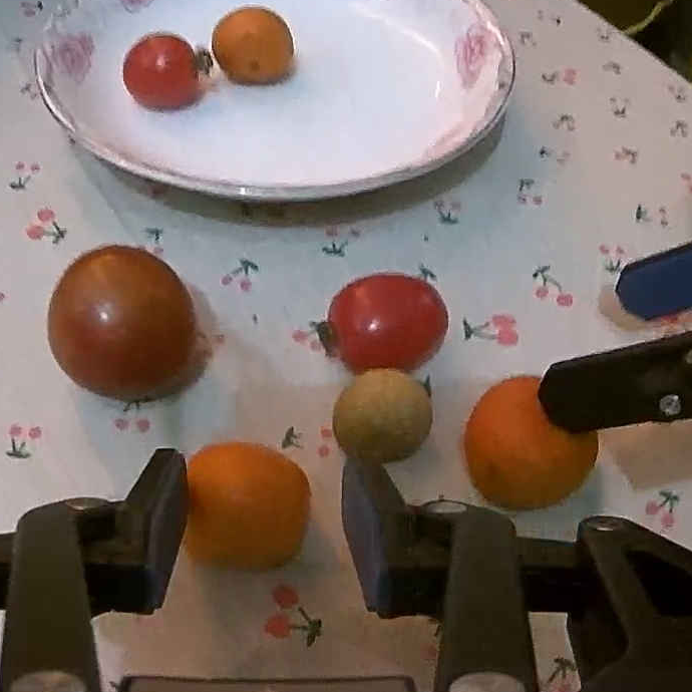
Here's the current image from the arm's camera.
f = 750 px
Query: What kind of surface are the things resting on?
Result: A pale tablecloth with a cherry print
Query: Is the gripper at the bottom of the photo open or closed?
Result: The gripper is open, with its jaws apart on either side of an orange item.
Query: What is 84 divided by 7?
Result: 84 divided by 7 is 12.
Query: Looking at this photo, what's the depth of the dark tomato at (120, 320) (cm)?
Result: Around 18.5 cm.
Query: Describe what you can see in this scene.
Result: Several small round fruits or tomatoes in red, orange, brownish and dull yellow sit on a patterned cloth, and a white dish with pink flowers holds a red one and an orange one. A dark gripper reaches in from the bottom around an orange item. Another dark tool tip comes in from the right, by a second orange item.
